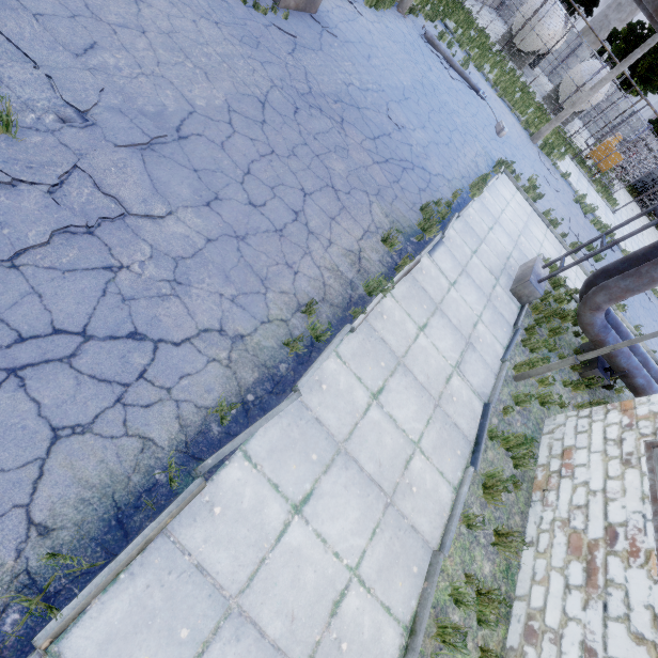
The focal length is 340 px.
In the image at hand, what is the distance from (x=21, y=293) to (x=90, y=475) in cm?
191

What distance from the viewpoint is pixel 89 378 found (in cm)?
341

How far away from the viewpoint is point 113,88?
16.4 ft

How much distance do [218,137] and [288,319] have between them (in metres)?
3.44

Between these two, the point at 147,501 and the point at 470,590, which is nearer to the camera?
the point at 147,501

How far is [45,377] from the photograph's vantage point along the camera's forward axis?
127 inches

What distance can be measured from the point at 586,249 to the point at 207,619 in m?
19.3

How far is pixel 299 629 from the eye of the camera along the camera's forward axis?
11.5ft

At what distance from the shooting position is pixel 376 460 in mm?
4802

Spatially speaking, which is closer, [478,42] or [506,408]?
[506,408]

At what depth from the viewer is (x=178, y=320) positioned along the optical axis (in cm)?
412

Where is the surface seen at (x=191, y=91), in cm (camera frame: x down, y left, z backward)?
(-409, 236, -587)

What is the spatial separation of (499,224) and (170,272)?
417 inches

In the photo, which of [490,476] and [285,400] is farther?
[490,476]

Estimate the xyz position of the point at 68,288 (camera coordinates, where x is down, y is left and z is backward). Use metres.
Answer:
(-0.42, 2.74, -3.63)

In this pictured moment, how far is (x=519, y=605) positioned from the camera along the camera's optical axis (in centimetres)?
502

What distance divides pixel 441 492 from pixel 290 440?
2.66 m

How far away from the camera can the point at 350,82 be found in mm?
9466

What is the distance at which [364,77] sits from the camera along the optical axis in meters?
10.1

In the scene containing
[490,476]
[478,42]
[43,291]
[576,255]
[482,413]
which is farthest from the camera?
[478,42]

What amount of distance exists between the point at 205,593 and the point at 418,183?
9.44 metres

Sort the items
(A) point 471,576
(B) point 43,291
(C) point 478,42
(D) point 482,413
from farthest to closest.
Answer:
1. (C) point 478,42
2. (D) point 482,413
3. (A) point 471,576
4. (B) point 43,291

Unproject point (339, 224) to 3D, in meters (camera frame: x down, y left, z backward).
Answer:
(-2.01, -0.20, -6.57)
